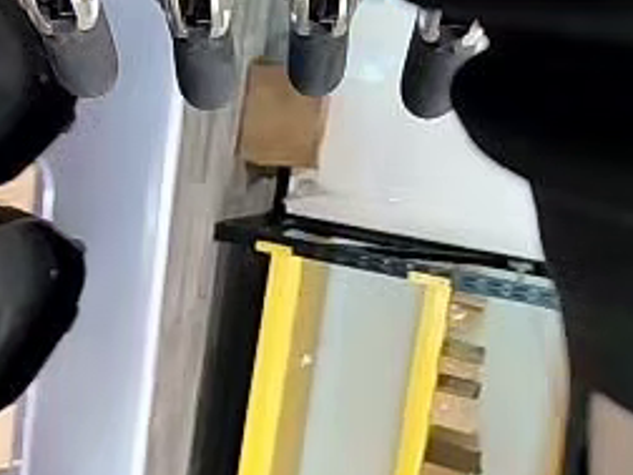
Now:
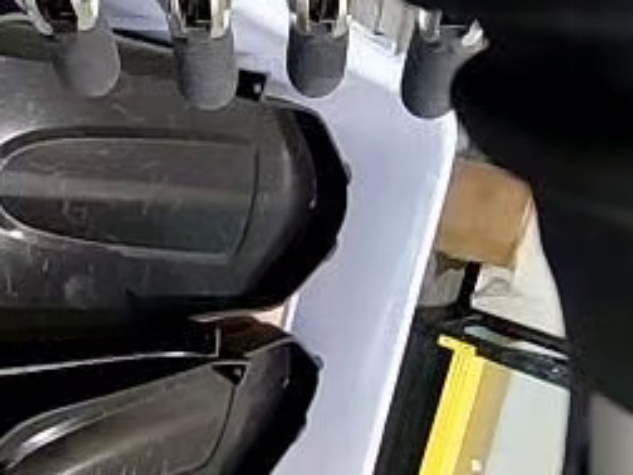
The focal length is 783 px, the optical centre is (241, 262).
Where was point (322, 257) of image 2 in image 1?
[59, 130]
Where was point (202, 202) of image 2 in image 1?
out of view
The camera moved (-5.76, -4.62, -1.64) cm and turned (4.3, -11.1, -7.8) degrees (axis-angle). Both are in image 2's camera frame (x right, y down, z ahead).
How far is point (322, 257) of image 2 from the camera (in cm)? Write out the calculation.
Same point in image 1: (59, 130)
Lens distortion: small
With the camera's turn undone = (59, 130) rotated by (-4.3, 11.1, 7.8) degrees = (229, 180)
Shift in x = 229 − 322 = -93 px
Pixels from centre = 229 − 241 = -12 px
Depth = (focal length × move right − pixels from centre × move ahead) / shift = (783 × (-5.76) − (-12) × (-1.64)) / (-93) = (-4510.08 − 19.68) / (-93) = -4529.76 / (-93) = 48.7 cm
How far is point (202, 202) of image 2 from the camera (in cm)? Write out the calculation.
Same point in image 1: out of view, so can't triangulate
Depth ≈ 40.2 cm
